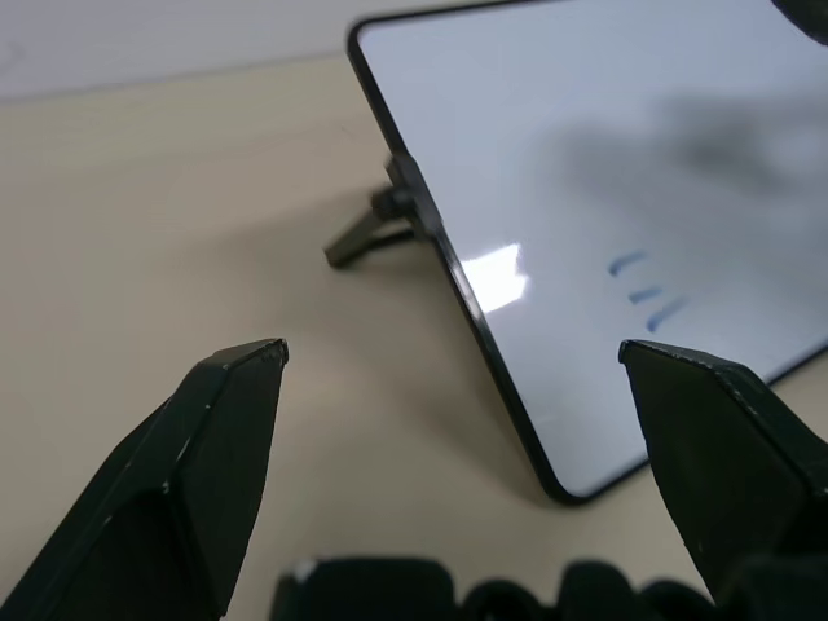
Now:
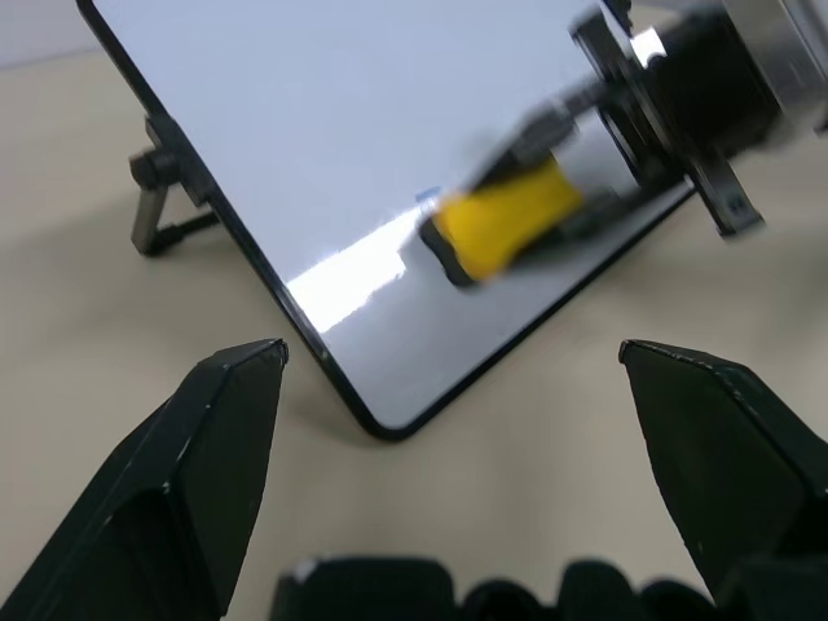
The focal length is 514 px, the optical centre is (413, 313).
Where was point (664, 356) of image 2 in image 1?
on the gripper
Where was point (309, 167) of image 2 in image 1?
[525, 215]
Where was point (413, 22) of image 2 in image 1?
[637, 76]
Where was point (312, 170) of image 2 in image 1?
[527, 218]
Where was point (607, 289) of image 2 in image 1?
[803, 380]
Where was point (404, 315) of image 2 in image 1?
[597, 377]
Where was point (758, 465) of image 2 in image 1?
on the gripper
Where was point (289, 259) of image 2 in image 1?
[496, 304]
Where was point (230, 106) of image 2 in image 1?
[460, 148]
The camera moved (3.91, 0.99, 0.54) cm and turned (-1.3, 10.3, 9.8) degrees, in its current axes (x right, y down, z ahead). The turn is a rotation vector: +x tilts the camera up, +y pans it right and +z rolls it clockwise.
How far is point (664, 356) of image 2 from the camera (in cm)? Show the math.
In image 1: it moves with the camera, so can't triangulate
Depth by eye ≈ 9.0 cm
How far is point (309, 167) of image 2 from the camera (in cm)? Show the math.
In image 1: (525, 215)
Lens distortion: small
With the camera's turn undone = (525, 215) rotated by (1.3, -10.3, -9.8) degrees = (413, 195)
Shift in x = 413 − 309 = 104 px
Pixels from centre = 413 − 413 = 0 px
Depth = (focal length × move right − pixels from centre × move ahead) ÷ shift = (514 × 3.91 − 0 × 0.54) ÷ 104 = (2009.74 − 0) ÷ 104 = 2009.74 ÷ 104 = 19.3 cm
